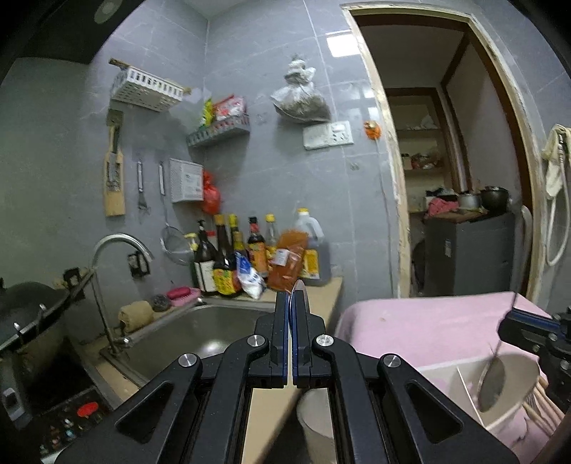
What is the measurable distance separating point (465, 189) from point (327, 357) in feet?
6.959

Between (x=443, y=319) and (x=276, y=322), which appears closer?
(x=276, y=322)

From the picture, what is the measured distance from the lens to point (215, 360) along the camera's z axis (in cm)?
7.1

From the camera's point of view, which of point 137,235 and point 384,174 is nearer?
point 137,235

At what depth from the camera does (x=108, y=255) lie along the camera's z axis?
47.0 cm

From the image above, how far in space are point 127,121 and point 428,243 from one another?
5.781ft

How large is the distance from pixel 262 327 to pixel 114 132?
73.4 cm

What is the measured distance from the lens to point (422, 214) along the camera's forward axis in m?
1.717

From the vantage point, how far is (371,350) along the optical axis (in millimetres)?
327

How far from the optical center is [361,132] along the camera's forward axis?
2.177 ft

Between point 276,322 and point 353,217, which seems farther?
point 353,217

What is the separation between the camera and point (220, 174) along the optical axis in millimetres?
873

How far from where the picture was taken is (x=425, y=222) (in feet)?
4.403

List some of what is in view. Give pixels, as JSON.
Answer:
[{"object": "wok", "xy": [24, 306]}, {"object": "steel spoon", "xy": [297, 288]}, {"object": "white holder", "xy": [514, 395]}]

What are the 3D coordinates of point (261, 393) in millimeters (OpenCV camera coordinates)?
(-37, 222, 263)

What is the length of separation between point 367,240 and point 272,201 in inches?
14.68

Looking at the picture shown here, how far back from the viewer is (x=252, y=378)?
66 millimetres

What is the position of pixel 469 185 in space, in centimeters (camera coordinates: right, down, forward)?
(156.0, -47.3, 134.7)
